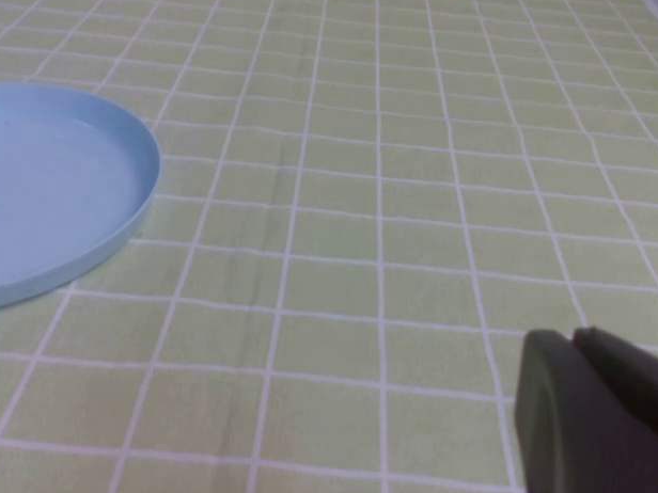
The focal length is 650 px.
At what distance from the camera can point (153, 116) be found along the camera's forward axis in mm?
467

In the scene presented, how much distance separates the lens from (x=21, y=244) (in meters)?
0.346

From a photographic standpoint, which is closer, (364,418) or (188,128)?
(364,418)

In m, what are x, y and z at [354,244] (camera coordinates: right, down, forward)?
(0.014, -0.001, 0.373)

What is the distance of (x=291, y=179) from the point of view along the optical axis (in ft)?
1.376

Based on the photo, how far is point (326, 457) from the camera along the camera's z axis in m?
0.264

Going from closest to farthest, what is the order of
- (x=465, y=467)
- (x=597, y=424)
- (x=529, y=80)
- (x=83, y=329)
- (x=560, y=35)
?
(x=597, y=424)
(x=465, y=467)
(x=83, y=329)
(x=529, y=80)
(x=560, y=35)

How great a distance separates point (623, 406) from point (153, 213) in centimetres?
32.5

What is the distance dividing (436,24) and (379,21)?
0.058m

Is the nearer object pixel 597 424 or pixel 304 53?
pixel 597 424

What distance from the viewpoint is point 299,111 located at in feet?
1.616

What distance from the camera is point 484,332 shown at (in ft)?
1.074

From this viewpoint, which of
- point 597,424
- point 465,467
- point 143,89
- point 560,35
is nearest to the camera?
point 597,424

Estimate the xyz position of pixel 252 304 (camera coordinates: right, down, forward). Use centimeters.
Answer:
(-3.9, 3.0, 32.8)

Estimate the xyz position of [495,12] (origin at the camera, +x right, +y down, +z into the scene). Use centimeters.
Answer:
(17.7, -25.0, 70.3)

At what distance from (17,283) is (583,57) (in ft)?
1.772

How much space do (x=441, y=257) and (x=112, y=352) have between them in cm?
18.4

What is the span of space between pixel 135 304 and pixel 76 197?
98 mm

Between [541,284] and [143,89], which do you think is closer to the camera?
[541,284]

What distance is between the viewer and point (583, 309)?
1.141ft

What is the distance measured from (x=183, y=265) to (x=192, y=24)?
0.339 m

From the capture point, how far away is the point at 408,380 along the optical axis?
0.981ft

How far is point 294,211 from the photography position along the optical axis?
1.289 feet
